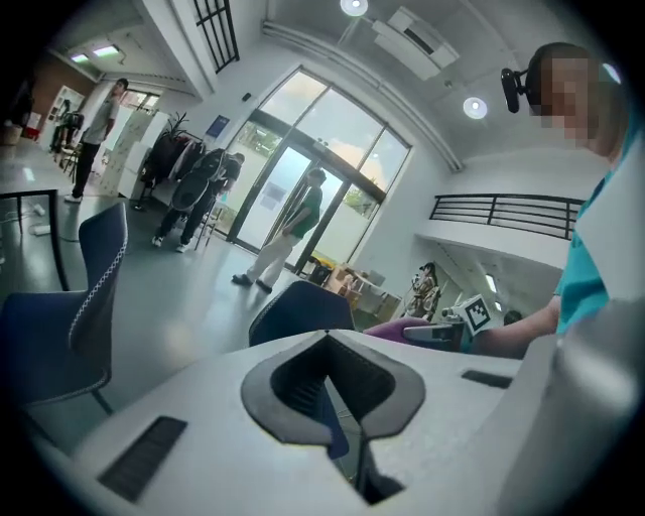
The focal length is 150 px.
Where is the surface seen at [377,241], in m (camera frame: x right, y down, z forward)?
(1.218, -0.306, 3.343)

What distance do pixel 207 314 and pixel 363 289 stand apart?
2.750 meters

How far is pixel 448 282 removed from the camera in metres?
4.601

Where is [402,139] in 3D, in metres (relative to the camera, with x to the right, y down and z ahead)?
(2.061, -3.023, 3.157)

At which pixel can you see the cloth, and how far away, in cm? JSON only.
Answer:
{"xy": [398, 328], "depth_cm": 28.1}

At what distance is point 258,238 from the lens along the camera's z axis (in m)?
2.995

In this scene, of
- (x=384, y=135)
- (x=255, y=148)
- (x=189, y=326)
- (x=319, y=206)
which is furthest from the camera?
(x=384, y=135)

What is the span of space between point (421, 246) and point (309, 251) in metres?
2.959

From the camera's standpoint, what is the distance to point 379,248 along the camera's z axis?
11.109 feet

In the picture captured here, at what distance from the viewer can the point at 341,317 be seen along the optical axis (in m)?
0.603

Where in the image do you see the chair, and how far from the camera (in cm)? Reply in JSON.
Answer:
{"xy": [296, 306], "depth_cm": 52.1}

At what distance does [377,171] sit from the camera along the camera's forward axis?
128.56 inches

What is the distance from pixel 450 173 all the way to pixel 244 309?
18.503ft

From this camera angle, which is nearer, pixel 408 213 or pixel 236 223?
pixel 236 223

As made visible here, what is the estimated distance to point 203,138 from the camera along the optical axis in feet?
6.315

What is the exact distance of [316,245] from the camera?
10.953ft

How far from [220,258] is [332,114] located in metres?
3.763

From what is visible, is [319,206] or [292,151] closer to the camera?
[319,206]

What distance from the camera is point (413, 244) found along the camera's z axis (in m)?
3.589
